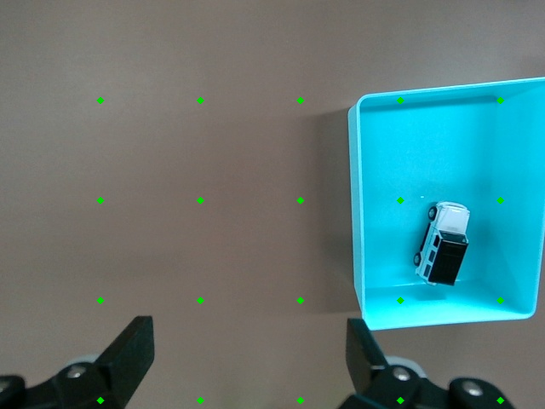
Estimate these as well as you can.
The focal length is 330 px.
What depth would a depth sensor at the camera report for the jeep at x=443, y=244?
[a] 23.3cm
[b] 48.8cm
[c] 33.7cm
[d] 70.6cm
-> b
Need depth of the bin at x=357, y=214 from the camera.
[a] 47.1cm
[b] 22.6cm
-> a
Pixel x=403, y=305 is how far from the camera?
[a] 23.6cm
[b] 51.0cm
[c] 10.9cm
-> b
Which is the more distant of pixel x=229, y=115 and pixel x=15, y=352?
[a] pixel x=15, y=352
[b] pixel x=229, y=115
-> a
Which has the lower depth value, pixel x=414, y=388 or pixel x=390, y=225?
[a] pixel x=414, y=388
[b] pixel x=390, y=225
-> a
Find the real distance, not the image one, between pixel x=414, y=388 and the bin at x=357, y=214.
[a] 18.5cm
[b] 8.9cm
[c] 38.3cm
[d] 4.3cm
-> c
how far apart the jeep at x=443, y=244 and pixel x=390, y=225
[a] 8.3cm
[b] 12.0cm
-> a
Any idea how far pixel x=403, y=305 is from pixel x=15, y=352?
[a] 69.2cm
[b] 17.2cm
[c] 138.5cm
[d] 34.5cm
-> a
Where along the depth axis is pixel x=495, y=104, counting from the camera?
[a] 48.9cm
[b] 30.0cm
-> a
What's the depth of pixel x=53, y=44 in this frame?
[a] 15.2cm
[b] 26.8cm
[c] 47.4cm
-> c
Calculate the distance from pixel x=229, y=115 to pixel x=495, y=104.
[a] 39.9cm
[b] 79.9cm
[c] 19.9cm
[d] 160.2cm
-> a
